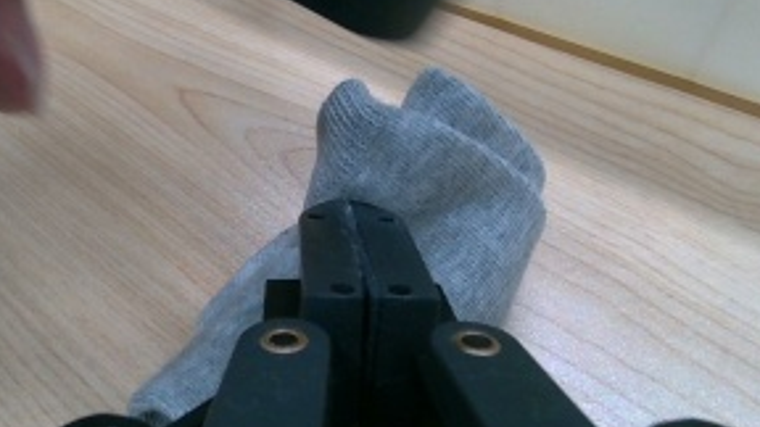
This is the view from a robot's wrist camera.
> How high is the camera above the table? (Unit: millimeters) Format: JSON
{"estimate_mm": 112}
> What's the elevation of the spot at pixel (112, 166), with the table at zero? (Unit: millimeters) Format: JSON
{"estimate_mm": 0}
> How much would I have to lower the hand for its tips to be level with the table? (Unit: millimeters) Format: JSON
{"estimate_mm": 19}
